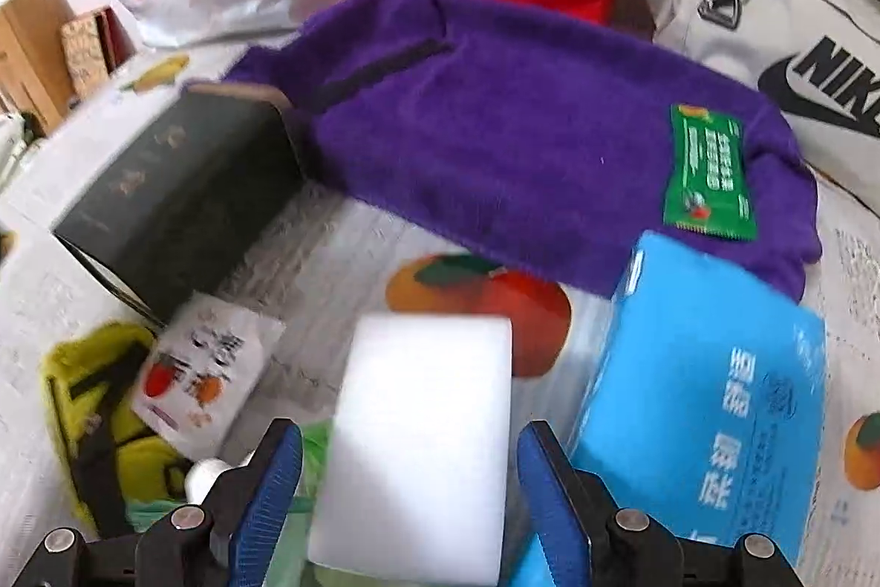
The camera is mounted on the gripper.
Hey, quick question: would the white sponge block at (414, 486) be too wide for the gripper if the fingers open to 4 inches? no
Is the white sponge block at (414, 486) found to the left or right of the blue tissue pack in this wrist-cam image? left
